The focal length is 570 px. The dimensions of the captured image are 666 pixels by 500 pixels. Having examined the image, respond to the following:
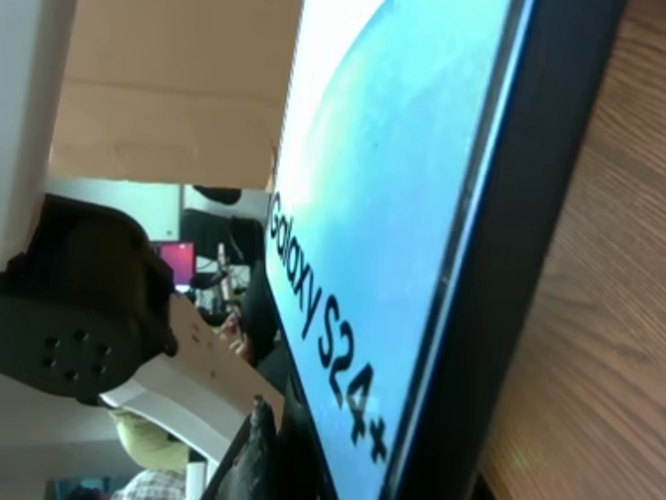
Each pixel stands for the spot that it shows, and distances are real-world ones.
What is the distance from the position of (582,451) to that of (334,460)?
0.352 meters

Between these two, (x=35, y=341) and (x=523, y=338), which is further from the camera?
(x=523, y=338)

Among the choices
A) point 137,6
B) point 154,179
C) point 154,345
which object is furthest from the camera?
point 154,179

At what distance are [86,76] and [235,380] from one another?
642mm

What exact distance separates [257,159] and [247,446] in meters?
0.893

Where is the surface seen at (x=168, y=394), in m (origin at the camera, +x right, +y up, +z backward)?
(-0.095, -0.083, -0.325)

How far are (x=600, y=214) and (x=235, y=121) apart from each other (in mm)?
660

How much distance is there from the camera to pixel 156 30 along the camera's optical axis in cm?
80.6

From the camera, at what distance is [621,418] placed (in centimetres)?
34.2

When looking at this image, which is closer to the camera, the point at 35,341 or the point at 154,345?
the point at 35,341

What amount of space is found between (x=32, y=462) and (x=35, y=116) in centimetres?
532.7

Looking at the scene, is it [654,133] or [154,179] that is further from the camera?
[154,179]

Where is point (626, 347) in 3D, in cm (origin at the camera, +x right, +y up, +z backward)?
(17.3, -5.7, -33.9)

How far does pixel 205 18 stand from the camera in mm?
815

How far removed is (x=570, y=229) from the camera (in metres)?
0.388

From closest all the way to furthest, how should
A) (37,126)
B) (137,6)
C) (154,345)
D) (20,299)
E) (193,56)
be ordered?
(37,126)
(20,299)
(154,345)
(137,6)
(193,56)

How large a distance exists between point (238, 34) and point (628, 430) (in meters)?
0.731

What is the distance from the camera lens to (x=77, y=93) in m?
0.819

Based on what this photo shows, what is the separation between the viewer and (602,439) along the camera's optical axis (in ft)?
1.175

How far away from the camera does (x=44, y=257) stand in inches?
10.65

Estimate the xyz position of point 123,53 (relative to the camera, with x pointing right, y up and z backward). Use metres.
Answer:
(-0.307, 0.287, -0.810)

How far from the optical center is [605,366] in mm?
355

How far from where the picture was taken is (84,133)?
85.0cm
